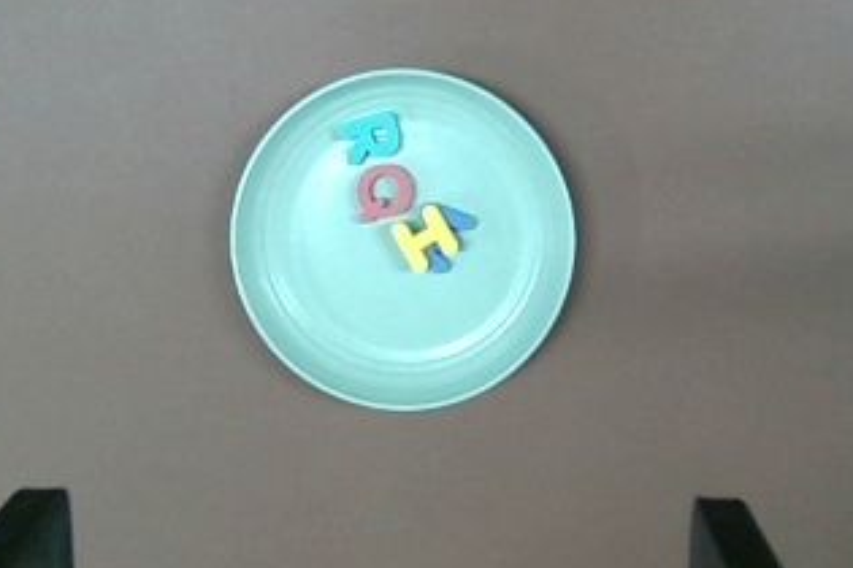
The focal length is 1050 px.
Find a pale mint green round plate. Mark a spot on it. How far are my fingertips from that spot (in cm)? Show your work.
Where the fingertips would meet: at (383, 551), depth ≈ 16.4 cm
Pale mint green round plate: at (391, 334), depth ≈ 62.9 cm
Ahead = object depth − fingertip depth = 62.9 − 16.4 = 46.5 cm
Right of the fingertips ≈ -2.5 cm
Down from the fingertips ≈ 4.5 cm
Straight-line distance = √(ahead² + right² + down²) = √(46.5² + (-2.5)² + 4.5²) = 46.8 cm
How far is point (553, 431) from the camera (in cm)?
63.9
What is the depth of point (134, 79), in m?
0.628
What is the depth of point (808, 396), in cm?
63.4
